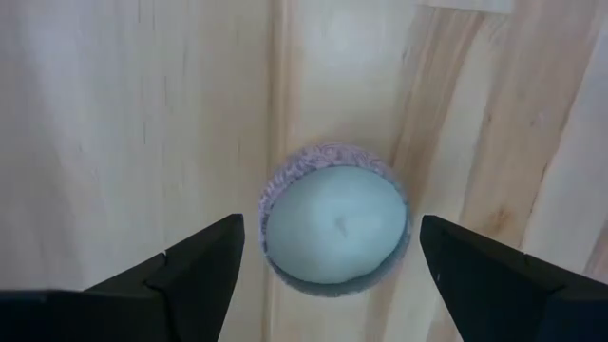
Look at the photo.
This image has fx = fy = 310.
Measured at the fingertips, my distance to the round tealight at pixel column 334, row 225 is 0.007 meters.
